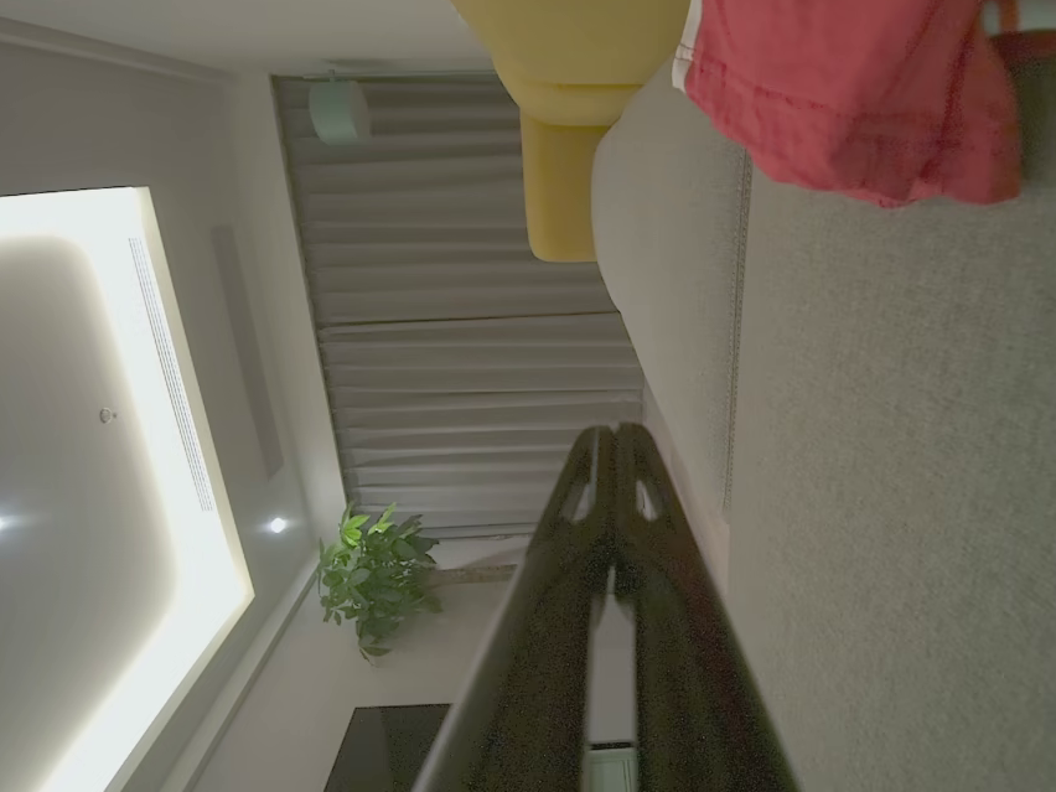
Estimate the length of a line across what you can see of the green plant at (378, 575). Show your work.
Actual size ≈ 75.0 cm
Opposite edges: (375, 521), (383, 653)
Size in pixels = √((383 - 375)² + (653 - 521)²) = 132 px
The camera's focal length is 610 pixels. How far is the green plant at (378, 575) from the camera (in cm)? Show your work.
Depth = focal length · actual size / size in pixels = 610 · 75.0 / 132 = 346.6 cm
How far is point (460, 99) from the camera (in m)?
3.443
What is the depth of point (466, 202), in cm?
361.8
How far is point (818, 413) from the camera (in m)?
0.268
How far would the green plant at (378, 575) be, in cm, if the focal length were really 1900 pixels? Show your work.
Depth = focal length · actual size / size in pixels = 1900 · 75.0 / 132 = 1079.5 cm
